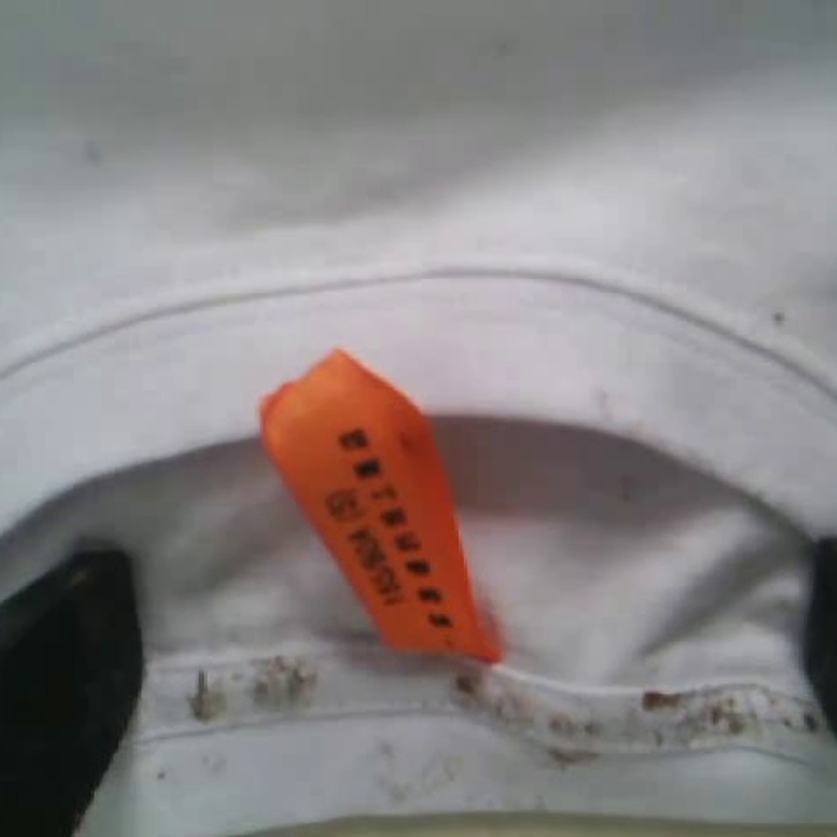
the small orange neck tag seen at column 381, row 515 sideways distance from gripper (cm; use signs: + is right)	-1.2
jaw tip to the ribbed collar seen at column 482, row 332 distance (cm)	3.9
